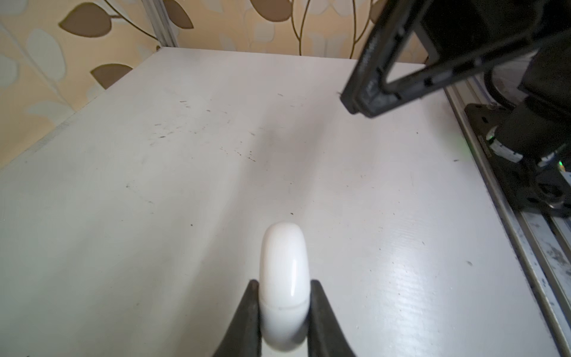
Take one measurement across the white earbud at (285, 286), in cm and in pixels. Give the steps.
Actual span ≈ 2.0 cm
Opposite edges: (259, 285), (310, 288)
Apparent span = √((310 − 259)² + (288 − 285)²) = 51 px
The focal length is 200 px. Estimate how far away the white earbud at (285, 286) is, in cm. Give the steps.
Distance from the camera = focal length × actual span / apparent span = 200 × 2.0 / 51 = 7.8 cm
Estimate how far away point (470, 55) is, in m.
0.09
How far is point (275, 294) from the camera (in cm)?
7.4
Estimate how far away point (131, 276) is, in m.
0.21
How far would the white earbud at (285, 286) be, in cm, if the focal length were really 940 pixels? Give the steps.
Distance from the camera = focal length × actual span / apparent span = 940 × 2.0 / 51 = 36.9 cm
